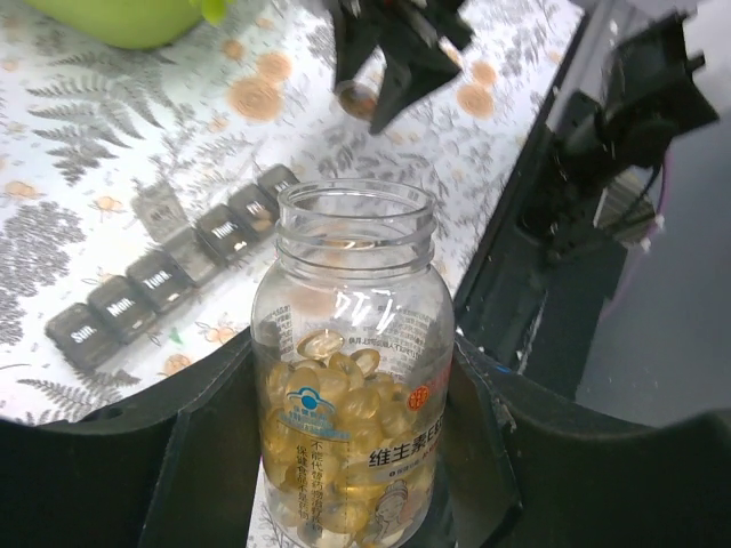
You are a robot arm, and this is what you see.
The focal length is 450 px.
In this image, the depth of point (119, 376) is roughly 29.6 cm.
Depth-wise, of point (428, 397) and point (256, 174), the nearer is point (428, 397).
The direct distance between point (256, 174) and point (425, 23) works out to 18.3 cm.
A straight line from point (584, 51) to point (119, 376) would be 59.1 cm long.
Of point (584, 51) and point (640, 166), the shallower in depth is point (640, 166).
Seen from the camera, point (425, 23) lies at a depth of 23.9 cm.
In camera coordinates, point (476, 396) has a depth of 8.8 cm.
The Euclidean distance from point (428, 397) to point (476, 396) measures 1.7 cm.
